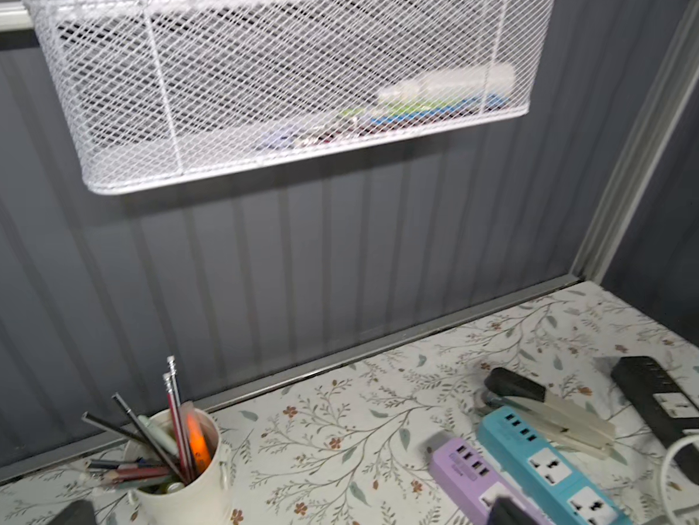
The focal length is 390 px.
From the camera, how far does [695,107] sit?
66.7cm

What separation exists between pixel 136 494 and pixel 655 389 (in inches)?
24.90

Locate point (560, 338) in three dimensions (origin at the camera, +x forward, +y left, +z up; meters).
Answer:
(0.675, -0.324, -0.116)

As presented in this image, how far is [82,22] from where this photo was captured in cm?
22.9

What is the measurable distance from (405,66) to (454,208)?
26.4 centimetres

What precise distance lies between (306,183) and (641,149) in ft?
1.851

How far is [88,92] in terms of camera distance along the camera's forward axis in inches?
9.52

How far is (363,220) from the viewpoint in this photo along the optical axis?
1.784 ft

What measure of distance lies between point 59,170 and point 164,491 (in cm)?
30.9

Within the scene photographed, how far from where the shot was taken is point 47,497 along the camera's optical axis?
0.405 meters

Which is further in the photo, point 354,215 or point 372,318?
point 372,318

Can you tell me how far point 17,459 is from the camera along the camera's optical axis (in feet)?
1.491

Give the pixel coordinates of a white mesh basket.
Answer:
(274, 65)

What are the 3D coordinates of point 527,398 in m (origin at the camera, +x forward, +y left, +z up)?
(0.517, -0.215, -0.159)

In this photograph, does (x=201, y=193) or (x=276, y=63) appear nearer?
(x=276, y=63)

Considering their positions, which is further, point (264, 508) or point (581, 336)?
point (581, 336)

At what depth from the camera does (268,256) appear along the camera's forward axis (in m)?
0.498

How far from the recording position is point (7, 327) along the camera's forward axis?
378 millimetres

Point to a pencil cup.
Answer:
(188, 493)
